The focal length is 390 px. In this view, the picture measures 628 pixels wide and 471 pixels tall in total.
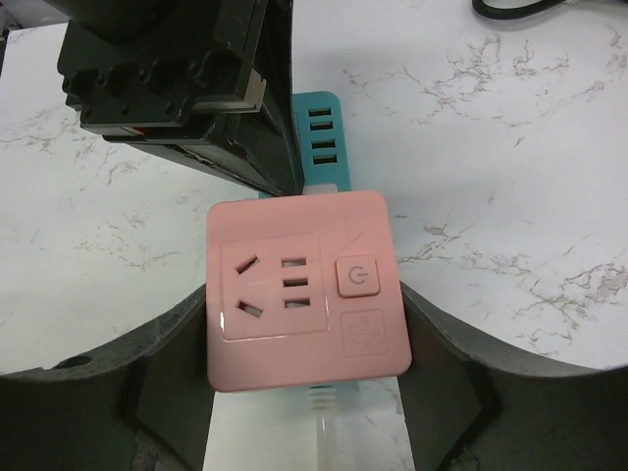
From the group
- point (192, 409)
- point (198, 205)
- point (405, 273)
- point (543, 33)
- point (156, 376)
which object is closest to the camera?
point (156, 376)

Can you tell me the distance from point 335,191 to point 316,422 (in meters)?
0.12

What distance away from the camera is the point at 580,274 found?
20.7 centimetres

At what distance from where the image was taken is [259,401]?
7.53 inches

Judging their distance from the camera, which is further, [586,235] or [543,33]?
[543,33]

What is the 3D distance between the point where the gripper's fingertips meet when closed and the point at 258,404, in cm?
8.0

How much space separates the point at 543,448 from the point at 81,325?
22.4 centimetres

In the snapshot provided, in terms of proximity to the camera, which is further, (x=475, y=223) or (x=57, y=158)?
(x=57, y=158)

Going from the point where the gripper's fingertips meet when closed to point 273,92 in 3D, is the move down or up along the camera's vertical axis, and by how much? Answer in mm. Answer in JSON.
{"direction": "up", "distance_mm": 80}

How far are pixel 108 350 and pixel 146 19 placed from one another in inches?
3.40

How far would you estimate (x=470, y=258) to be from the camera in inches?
8.38

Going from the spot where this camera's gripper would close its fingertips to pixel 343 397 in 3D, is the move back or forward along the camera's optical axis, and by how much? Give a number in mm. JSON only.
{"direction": "forward", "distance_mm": 41}

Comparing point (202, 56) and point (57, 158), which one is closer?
point (202, 56)

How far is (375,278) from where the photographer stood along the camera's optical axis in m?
0.12

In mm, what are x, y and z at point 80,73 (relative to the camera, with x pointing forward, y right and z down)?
(121, -74, -52)

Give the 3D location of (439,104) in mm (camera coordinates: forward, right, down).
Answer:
(251, 83, -87)

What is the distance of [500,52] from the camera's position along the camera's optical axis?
26.5 cm

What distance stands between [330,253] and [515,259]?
0.14 meters

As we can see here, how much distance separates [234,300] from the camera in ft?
0.38

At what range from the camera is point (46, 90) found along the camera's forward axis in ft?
0.89

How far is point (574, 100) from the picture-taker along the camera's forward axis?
248 millimetres

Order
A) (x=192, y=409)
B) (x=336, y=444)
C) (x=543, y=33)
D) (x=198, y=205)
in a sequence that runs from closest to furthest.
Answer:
(x=192, y=409)
(x=336, y=444)
(x=198, y=205)
(x=543, y=33)

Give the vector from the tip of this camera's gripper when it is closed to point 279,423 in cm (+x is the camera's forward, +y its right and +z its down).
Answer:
(3.8, -1.4, 7.1)

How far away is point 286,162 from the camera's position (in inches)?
6.81

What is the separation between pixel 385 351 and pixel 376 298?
16mm

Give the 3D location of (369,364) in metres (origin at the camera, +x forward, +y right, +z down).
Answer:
(0.110, 0.016, 0.037)

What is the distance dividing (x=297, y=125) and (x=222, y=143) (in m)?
0.10
